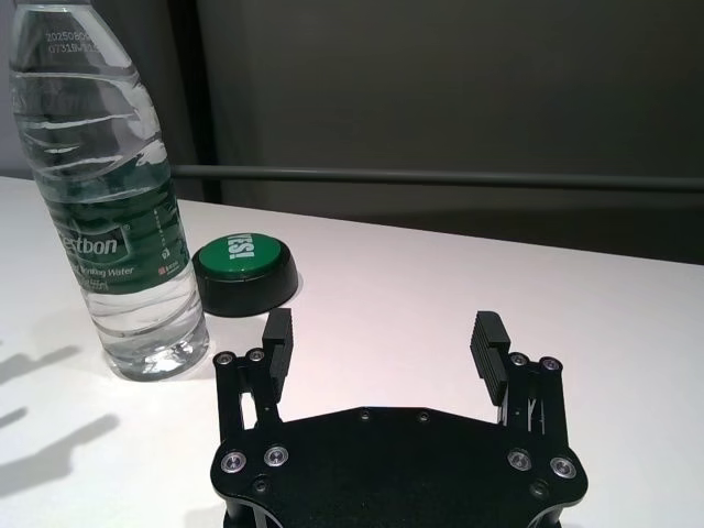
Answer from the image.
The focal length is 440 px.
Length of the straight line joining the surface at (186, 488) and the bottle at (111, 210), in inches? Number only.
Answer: 5.6
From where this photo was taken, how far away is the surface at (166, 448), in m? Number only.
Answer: 0.229
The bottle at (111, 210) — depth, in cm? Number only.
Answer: 21.2
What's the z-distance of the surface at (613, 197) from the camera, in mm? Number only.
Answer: 873
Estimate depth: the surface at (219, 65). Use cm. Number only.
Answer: 86.9
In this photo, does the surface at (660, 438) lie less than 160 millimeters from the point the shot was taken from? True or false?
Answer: False
